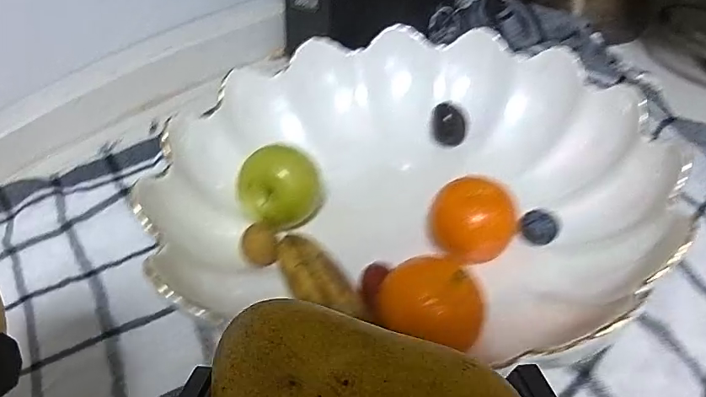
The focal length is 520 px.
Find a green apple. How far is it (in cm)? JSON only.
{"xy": [280, 190], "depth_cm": 28.2}
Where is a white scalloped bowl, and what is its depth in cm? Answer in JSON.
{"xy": [569, 145], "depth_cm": 31.2}
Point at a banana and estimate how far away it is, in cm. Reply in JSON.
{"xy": [312, 274], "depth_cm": 23.8}
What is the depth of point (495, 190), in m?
0.26
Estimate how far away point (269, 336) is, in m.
0.11
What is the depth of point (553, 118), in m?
0.32
